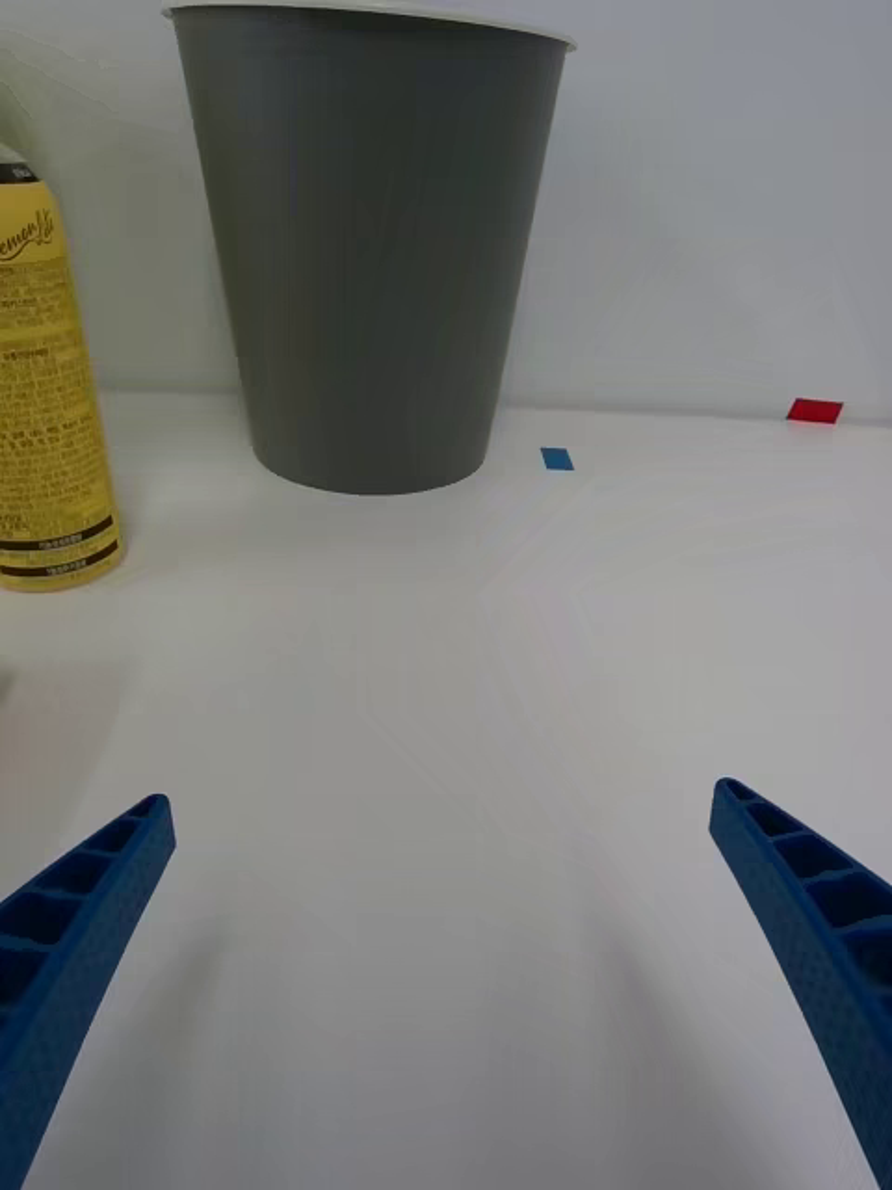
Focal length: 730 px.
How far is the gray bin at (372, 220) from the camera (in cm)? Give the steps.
Actual size ≈ 22.7 cm
Edges: (322, 487), (371, 13)
Size in the image = √((371 − 322)² + (487 − 13)²) = 477 px
Depth = focal length × actual size / size in the image = 730 × 22.7 / 477 = 34.7 cm
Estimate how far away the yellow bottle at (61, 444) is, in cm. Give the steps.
Actual size ≈ 15.2 cm
Edges: (61, 218), (61, 586)
Size in the image = 586 − 218 = 368 px
Depth = focal length × actual size / size in the image = 730 × 15.2 / 368 = 30.2 cm
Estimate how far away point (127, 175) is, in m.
0.493
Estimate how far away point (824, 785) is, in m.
0.263
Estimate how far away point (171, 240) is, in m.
0.518
